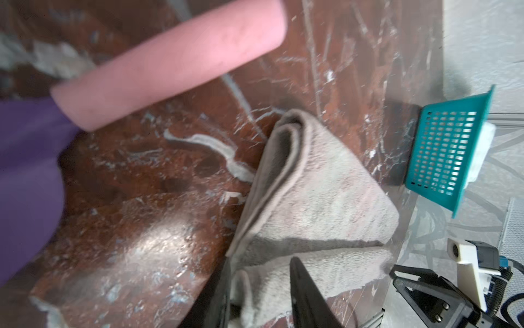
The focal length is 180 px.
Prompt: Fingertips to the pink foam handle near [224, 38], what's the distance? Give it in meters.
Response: The fingertips are 0.105 meters from the pink foam handle.

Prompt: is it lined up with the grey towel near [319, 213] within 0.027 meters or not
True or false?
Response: false

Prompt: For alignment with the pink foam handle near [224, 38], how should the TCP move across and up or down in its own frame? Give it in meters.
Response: The in-plane displacement from the gripper axis to the pink foam handle near [224, 38] amounts to 0.015 meters to the left and 0.097 meters up.

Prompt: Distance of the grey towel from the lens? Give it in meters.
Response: I'd estimate 0.174 meters.

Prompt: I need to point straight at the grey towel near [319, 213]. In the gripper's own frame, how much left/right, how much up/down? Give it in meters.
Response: Aligning the claw with the grey towel near [319, 213] in the tool frame takes 0.057 meters to the right and 0.030 meters down.

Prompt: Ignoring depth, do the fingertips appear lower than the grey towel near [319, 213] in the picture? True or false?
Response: True.

